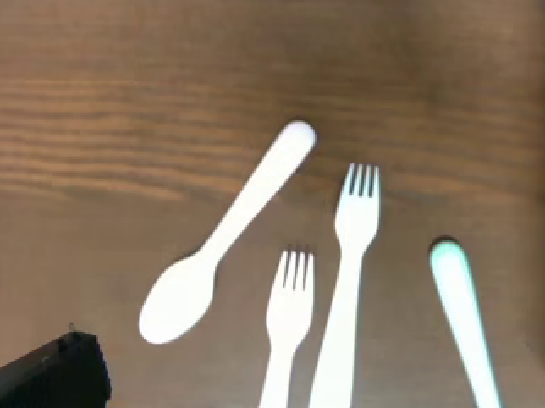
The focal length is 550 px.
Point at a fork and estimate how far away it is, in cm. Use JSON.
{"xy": [359, 200], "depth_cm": 34.2}
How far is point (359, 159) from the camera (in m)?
0.36
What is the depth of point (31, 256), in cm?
33.8
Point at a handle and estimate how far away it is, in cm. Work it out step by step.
Position in the image: (295, 141)
Edge pixels: (213, 255), (307, 124)
Span in pixels = √((307 - 213)² + (255 - 124)²) = 161 px
Physical span ≈ 10.1 cm
Depth = focal length · physical span / span in pixels = 550 · 10.1 / 161 = 34.5 cm
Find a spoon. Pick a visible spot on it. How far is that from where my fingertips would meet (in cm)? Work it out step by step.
Where the fingertips would meet: pixel (348, 364), depth ≈ 9.5 cm
Spoon: pixel (178, 297), depth ≈ 33.0 cm
Forward = object depth - fingertip depth = 33.0 - 9.5 = 23.5 cm
Right of the fingertips ≈ -10.5 cm
Down from the fingertips ≈ 4.3 cm
Total distance = √(forward² + right² + down²) = √(23.5² + (-10.5)² + 4.3²) = 26.1 cm
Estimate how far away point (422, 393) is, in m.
0.32
